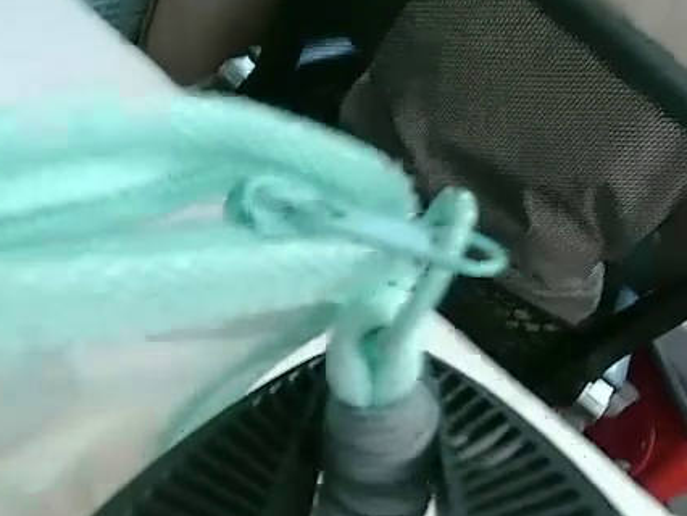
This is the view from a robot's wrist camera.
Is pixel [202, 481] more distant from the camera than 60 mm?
yes
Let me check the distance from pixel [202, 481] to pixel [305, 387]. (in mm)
27 mm
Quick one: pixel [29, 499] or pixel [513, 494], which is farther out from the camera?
pixel [29, 499]
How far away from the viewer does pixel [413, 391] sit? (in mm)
118 mm
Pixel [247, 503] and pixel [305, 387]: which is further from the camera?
pixel [305, 387]
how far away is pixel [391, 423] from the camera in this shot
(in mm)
114 mm
